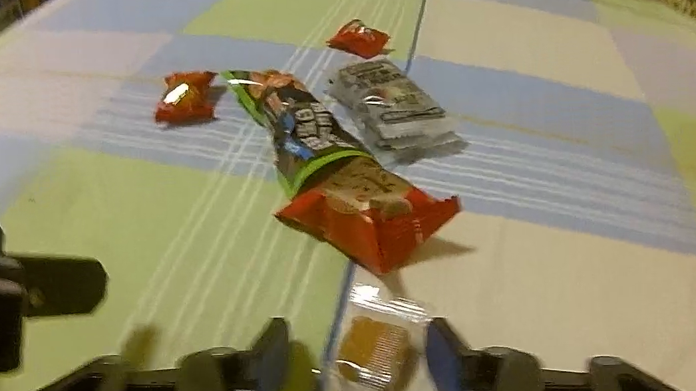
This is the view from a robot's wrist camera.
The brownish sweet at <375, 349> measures 2.1 cm across.
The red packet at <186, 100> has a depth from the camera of 25.6 cm.
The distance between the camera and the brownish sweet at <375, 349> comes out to 15.1 cm.
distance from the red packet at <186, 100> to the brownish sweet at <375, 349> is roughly 17.8 cm
